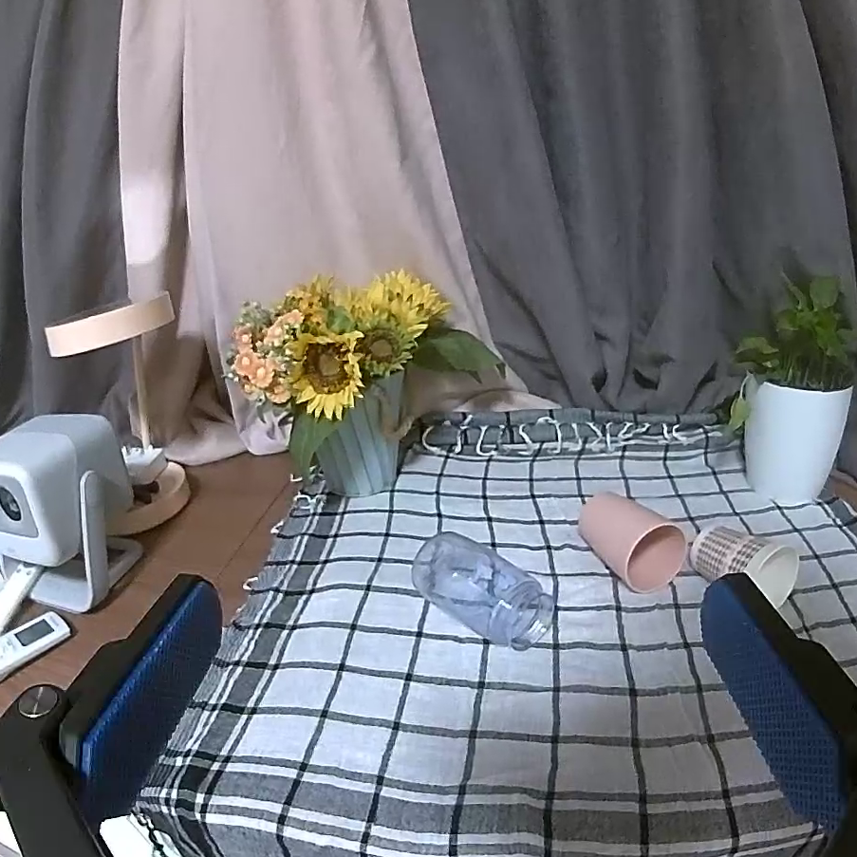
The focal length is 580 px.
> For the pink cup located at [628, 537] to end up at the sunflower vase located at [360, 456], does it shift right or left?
Left.
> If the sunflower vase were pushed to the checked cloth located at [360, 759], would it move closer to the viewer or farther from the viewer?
Closer.
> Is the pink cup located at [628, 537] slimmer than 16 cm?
Yes.
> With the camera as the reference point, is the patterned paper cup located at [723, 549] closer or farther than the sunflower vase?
Closer.
